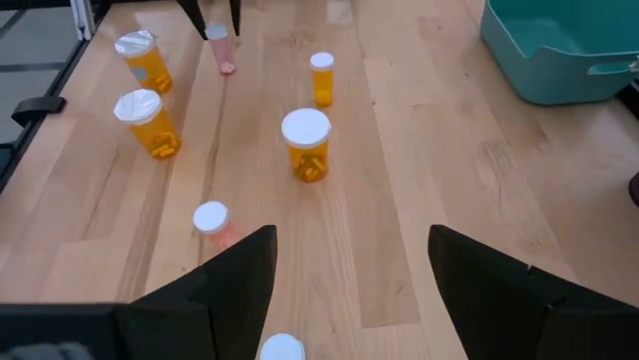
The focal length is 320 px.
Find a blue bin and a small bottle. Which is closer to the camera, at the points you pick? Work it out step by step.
Blue bin: pixel (551, 31), depth ≈ 46.8 cm
Small bottle: pixel (322, 60), depth ≈ 35.8 cm
Comparison: 35.8 < 46.8
Answer: small bottle
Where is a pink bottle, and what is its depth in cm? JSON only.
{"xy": [216, 31], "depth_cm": 40.5}
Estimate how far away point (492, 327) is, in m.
0.072
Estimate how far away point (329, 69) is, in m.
0.359
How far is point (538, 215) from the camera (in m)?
0.310
